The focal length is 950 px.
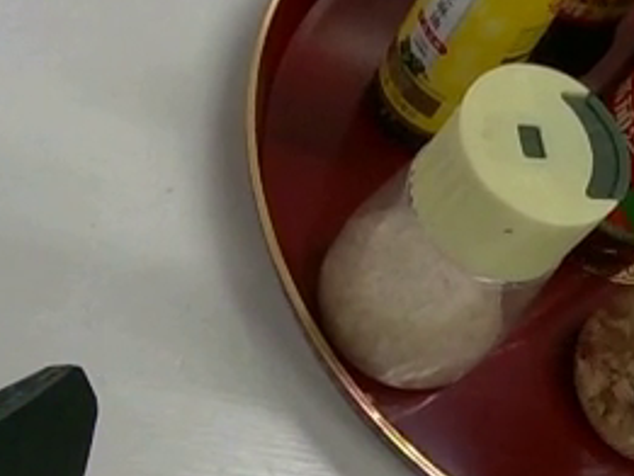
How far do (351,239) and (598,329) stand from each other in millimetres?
94

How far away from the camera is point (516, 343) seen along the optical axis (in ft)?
1.077

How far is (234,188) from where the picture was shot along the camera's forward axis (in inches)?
12.99

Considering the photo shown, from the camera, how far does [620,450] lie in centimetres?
31.3

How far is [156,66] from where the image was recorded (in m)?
0.343

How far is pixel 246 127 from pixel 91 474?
0.117 meters

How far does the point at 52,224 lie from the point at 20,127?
36 mm

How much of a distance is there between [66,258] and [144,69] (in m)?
0.078

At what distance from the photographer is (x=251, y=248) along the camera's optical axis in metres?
0.321

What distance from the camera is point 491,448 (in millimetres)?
307

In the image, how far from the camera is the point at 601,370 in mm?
309

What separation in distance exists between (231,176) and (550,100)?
0.130m

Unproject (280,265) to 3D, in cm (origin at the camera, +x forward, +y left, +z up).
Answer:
(29.0, 1.1, -0.9)

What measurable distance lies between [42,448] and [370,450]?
17.9 cm

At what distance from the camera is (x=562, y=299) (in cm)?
34.2

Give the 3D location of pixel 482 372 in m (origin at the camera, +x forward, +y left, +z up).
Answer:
(0.319, -0.057, -0.046)

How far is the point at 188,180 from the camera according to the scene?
12.83 inches

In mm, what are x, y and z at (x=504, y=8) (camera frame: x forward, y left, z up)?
(284, -56, 69)
